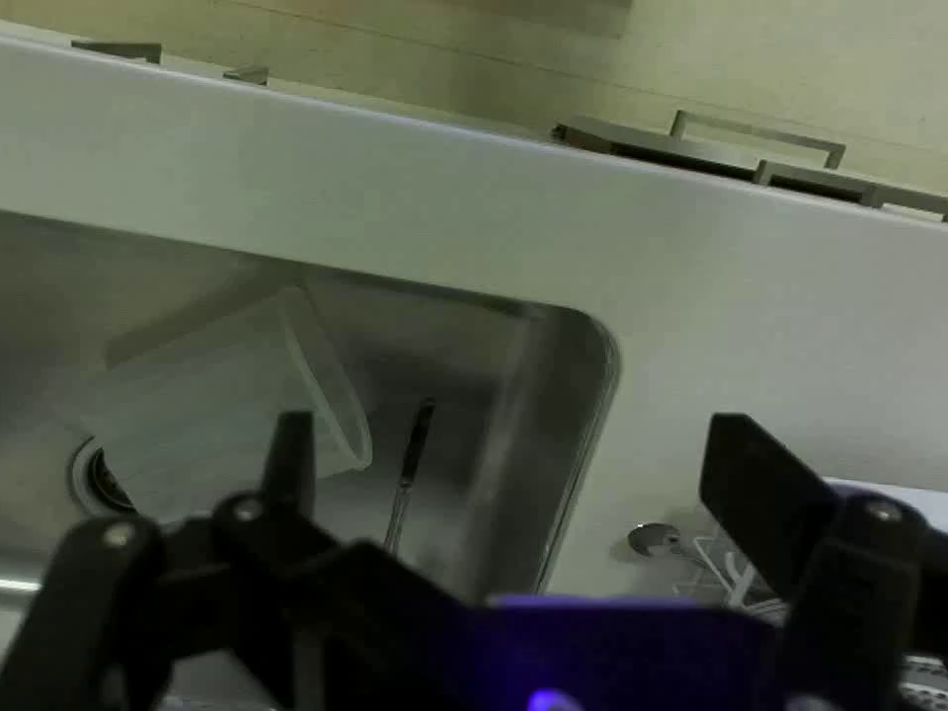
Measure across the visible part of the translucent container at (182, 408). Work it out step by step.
Actual size ≈ 22.5 cm
Edge pixels: (111, 469), (343, 369)
Apparent size = √((343 - 111)² + (469 - 369)²) = 253 px
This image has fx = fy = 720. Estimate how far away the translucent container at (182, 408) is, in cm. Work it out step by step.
Distance = focal length × actual size / apparent size = 720 × 22.5 / 253 = 64.0 cm
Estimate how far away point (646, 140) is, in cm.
92.9
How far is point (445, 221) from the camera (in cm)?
47.5
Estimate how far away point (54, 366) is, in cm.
66.6
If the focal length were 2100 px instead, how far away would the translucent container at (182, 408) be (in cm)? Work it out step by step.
Distance = focal length × actual size / apparent size = 2100 × 22.5 / 253 = 186.8 cm
